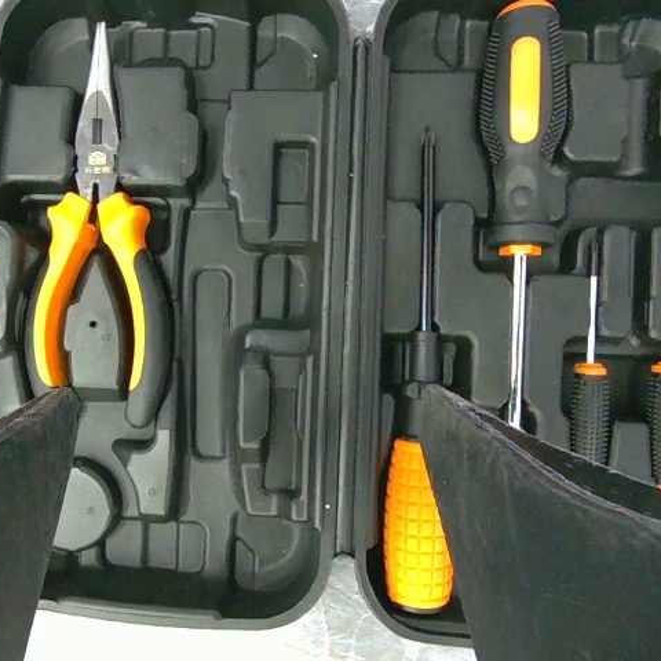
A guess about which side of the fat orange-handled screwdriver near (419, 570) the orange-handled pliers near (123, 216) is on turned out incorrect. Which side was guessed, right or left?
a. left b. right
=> b
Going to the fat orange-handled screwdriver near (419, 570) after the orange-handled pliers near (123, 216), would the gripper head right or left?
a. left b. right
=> b
